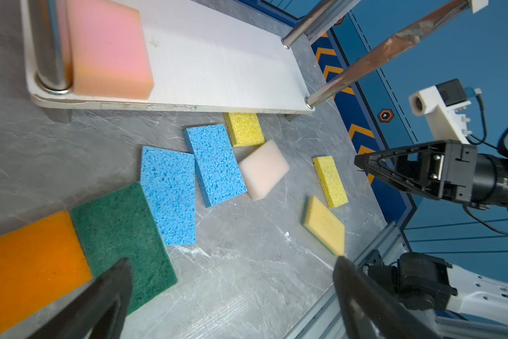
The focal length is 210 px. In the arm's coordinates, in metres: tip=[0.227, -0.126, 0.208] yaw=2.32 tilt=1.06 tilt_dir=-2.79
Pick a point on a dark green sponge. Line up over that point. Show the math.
Dark green sponge: at (117, 232)
Going straight down, the gripper lands at: (140, 267)
Error right in the picture ≈ -0.029 m
Error up in the picture ≈ 0.031 m
Picture right, in the arm's axes = (cos(yaw), sin(yaw)) = (cos(2.32), sin(2.32)) = (-0.681, 0.732)
Picture up, in the arm's axes = (-sin(yaw), cos(yaw)) = (-0.732, -0.681)
Move = error right × picture right + error up × picture up = -0.029 × (-0.681, 0.732) + 0.031 × (-0.732, -0.681) = (-0.003, -0.042) m
New position = tip + move = (0.227, -0.126) + (-0.003, -0.042) = (0.224, -0.168) m
Distance to move = √((-0.003)² + (-0.042)²) = 0.042 m
Lined up to begin with (within 0.02 m)? 0.042 ≥ 0.02, so no
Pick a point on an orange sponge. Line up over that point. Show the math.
Orange sponge: at (19, 271)
Going straight down, the gripper lands at: (140, 267)
Error right in the picture ≈ -0.097 m
Error up in the picture ≈ -0.003 m
Picture right, in the arm's axes = (cos(yaw), sin(yaw)) = (cos(2.32), sin(2.32)) = (-0.681, 0.732)
Picture up, in the arm's axes = (-sin(yaw), cos(yaw)) = (-0.732, -0.681)
Move = error right × picture right + error up × picture up = -0.097 × (-0.681, 0.732) + (-0.003) × (-0.732, -0.681) = (0.068, -0.069) m
New position = tip + move = (0.227, -0.126) + (0.068, -0.069) = (0.295, -0.195) m
Distance to move = √(0.068² + (-0.069)²) = 0.097 m
Lined up to begin with (within 0.02 m)? 0.097 ≥ 0.02, so no
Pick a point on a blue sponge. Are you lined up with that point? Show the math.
Blue sponge: at (166, 166)
Going straight down, the gripper lands at: (140, 267)
Error right in the picture ≈ 0.015 m
Error up in the picture ≈ 0.116 m
Picture right, in the arm's axes = (cos(yaw), sin(yaw)) = (cos(2.32), sin(2.32)) = (-0.681, 0.732)
Picture up, in the arm's axes = (-sin(yaw), cos(yaw)) = (-0.732, -0.681)
Move = error right × picture right + error up × picture up = 0.015 × (-0.681, 0.732) + 0.116 × (-0.732, -0.681) = (-0.095, -0.068) m
New position = tip + move = (0.227, -0.126) + (-0.095, -0.068) = (0.132, -0.194) m
Distance to move = √((-0.095)² + (-0.068)²) = 0.117 m
Lined up (within 0.02 m)? 0.117 ≥ 0.02, so no
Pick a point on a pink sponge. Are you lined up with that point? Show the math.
Pink sponge: at (109, 52)
Going straight down, the gripper lands at: (140, 267)
Error right in the picture ≈ -0.080 m
Error up in the picture ≈ 0.181 m
Picture right, in the arm's axes = (cos(yaw), sin(yaw)) = (cos(2.32), sin(2.32)) = (-0.681, 0.732)
Picture up, in the arm's axes = (-sin(yaw), cos(yaw)) = (-0.732, -0.681)
Move = error right × picture right + error up × picture up = -0.080 × (-0.681, 0.732) + 0.181 × (-0.732, -0.681) = (-0.078, -0.182) m
New position = tip + move = (0.227, -0.126) + (-0.078, -0.182) = (0.149, -0.308) m
Distance to move = √((-0.078)² + (-0.182)²) = 0.198 m
Lined up (within 0.02 m)? 0.198 ≥ 0.02, so no
